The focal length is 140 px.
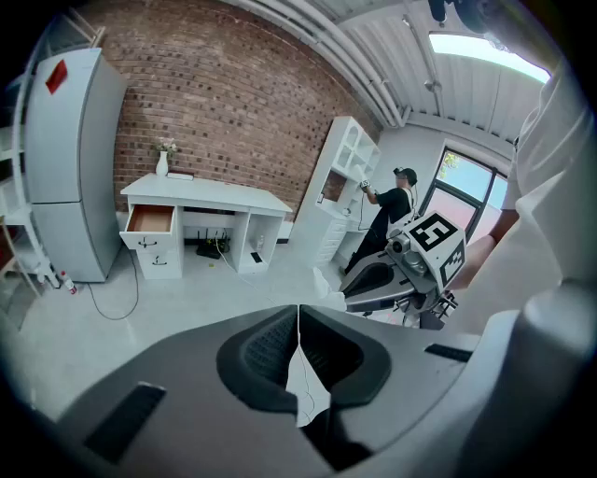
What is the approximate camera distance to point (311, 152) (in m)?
1.715

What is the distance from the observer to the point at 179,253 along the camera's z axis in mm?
994

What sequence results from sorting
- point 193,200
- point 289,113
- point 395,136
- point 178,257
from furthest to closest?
point 395,136 → point 289,113 → point 178,257 → point 193,200

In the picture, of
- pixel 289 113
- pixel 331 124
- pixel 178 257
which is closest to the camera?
pixel 178 257

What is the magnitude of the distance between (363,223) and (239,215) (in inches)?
74.78

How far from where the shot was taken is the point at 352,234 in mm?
2473

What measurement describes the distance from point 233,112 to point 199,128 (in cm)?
36.2

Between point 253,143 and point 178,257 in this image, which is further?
point 253,143

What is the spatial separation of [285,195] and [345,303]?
186.8 centimetres

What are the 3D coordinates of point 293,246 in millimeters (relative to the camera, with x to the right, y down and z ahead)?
(-110, 152, 2208)

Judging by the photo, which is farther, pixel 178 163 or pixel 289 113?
pixel 289 113

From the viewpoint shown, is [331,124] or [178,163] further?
[331,124]

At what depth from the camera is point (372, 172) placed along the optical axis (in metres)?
2.165

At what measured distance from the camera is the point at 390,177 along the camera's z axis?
2056 mm

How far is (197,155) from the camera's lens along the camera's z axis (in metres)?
1.076

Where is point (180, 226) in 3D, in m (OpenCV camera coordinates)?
(-1.073, -0.098, 1.041)

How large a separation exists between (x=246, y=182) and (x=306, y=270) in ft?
4.481

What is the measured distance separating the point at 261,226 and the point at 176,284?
1.061 metres

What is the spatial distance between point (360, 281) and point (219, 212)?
1587mm

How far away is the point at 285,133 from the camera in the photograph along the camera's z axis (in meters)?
1.414

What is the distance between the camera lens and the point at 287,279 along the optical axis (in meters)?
1.640

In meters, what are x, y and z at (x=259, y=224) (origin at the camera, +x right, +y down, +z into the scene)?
(-0.491, -0.155, 1.668)

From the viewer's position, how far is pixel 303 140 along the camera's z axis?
5.131 ft
